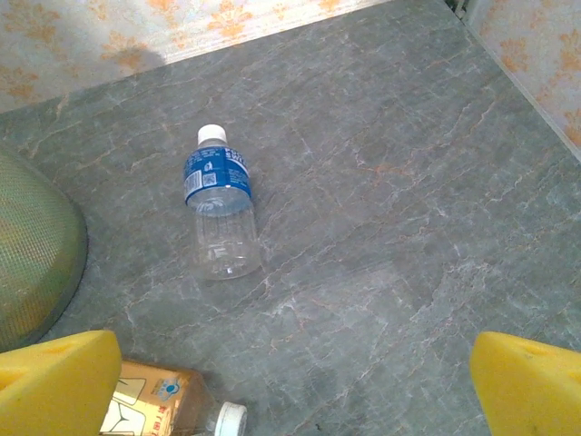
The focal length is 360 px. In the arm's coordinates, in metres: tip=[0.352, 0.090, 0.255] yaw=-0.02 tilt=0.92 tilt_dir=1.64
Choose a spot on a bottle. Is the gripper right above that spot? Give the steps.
Bottle: at (216, 179)
Where the gripper would land: (323, 377)
Gap right in the picture: about -0.091 m
Gap up in the picture: about 0.164 m
Picture right, in the arm's axes = (cos(yaw), sin(yaw)) = (cos(-0.02), sin(-0.02)) = (1.000, -0.020)
Picture up, in the arm's axes = (-sin(yaw), cos(yaw)) = (0.020, 1.000)
Move = gap right * picture right + gap up * picture up = -0.091 * (1.000, -0.020) + 0.164 * (0.020, 1.000) = (-0.088, 0.166) m
New position = tip + move = (0.352, 0.090) + (-0.088, 0.166) = (0.264, 0.256) m
Distance to move = sqrt((-0.088)^2 + 0.166^2) = 0.188 m
Lined up (within 0.02 m)? 0.188 >= 0.02, so no
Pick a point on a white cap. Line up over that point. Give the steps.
White cap: at (211, 131)
Where the gripper would land: (323, 377)
Gap right in the picture: about -0.109 m
Gap up in the picture: about 0.235 m
Picture right, in the arm's axes = (cos(yaw), sin(yaw)) = (cos(-0.02), sin(-0.02)) = (1.000, -0.020)
Picture up, in the arm's axes = (-sin(yaw), cos(yaw)) = (0.020, 1.000)
Move = gap right * picture right + gap up * picture up = -0.109 * (1.000, -0.020) + 0.235 * (0.020, 1.000) = (-0.104, 0.237) m
New position = tip + move = (0.352, 0.090) + (-0.104, 0.237) = (0.248, 0.327) m
Distance to move = sqrt((-0.104)^2 + 0.237^2) = 0.259 m
Lined up already (within 0.02 m)? 0.259 >= 0.02, so no
